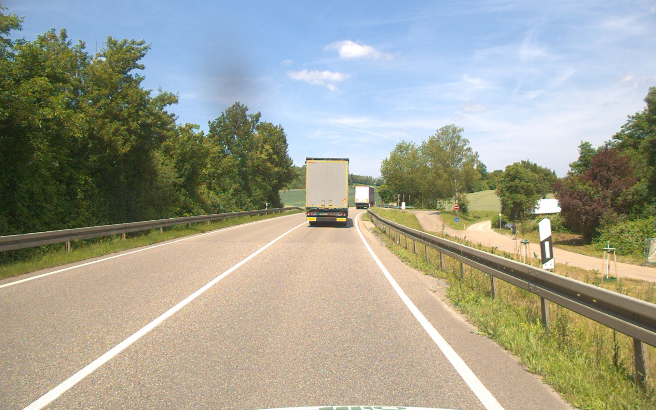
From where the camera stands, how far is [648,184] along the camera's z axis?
50638 millimetres

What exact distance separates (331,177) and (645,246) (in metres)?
28.6

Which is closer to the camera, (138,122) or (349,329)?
(349,329)

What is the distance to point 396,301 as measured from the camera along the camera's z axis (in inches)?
342

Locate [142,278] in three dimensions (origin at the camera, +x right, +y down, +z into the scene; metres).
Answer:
(-3.80, 1.45, 10.99)

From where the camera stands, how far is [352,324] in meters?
6.98

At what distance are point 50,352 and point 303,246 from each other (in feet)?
44.2

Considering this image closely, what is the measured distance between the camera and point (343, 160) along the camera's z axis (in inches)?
1268

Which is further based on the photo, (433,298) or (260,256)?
(260,256)

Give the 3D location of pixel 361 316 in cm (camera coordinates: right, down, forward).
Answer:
(38, 149, 755)

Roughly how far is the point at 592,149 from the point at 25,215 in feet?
195

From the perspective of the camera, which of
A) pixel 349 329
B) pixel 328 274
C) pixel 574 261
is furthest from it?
pixel 574 261

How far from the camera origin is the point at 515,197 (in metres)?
73.4

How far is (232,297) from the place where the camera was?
348 inches

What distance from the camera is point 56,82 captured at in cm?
1815

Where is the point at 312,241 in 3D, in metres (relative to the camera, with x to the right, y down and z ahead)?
(-0.81, 1.48, 21.60)

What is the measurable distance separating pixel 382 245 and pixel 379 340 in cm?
1359

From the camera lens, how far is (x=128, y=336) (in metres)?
6.28

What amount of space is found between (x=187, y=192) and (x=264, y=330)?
30.8 m

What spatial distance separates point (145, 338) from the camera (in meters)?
6.12

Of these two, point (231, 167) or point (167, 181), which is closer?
point (167, 181)

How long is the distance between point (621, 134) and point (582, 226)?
20856 mm

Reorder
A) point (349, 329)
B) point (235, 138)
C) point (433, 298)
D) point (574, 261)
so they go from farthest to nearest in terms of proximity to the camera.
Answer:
point (235, 138) → point (574, 261) → point (433, 298) → point (349, 329)
